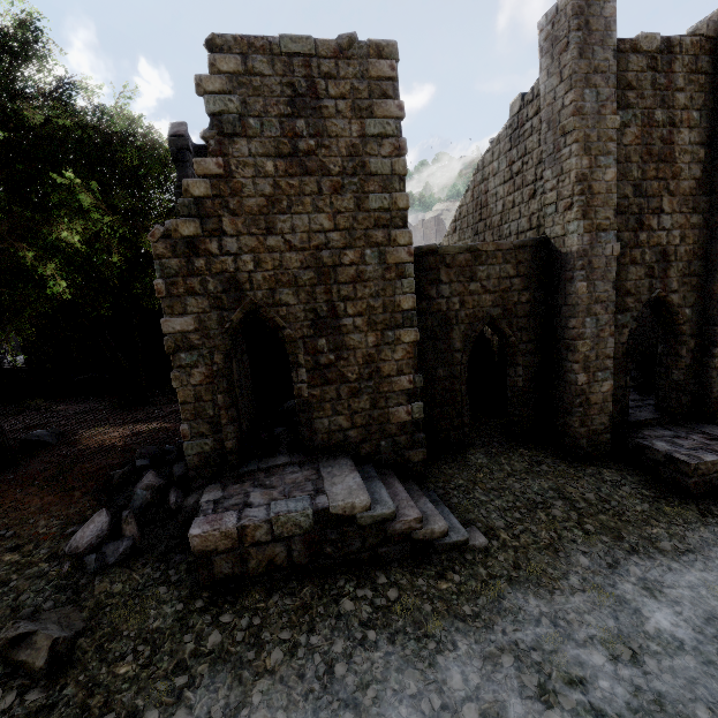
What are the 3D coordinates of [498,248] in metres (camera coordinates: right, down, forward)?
(4.17, -3.32, 11.01)

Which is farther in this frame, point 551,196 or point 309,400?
point 551,196

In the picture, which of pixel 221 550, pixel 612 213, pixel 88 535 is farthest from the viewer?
pixel 612 213

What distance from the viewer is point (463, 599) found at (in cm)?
701

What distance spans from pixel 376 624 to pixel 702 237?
14.2 m

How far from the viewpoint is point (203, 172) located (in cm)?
801

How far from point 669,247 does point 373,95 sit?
9.85 meters

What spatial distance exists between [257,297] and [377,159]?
4371 mm

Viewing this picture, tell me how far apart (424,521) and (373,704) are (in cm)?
327

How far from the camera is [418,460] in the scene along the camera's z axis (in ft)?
33.3

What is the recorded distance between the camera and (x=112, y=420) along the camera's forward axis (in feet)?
48.0

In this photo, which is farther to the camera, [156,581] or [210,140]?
[210,140]

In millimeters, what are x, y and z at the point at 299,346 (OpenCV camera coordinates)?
(-1462, -314, 8985)

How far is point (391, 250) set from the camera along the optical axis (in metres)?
9.16

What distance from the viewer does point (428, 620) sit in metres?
6.62

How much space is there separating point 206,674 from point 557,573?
6729 mm

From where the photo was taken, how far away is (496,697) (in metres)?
5.53

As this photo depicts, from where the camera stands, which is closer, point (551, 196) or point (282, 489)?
point (282, 489)

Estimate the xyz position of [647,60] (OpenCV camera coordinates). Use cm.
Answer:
(801, -831, 1020)

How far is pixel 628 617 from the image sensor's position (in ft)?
22.3

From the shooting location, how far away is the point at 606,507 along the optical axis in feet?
30.7

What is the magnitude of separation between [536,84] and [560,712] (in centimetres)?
1489

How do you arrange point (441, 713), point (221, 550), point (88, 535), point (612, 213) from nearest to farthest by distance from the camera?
point (441, 713) < point (221, 550) < point (88, 535) < point (612, 213)
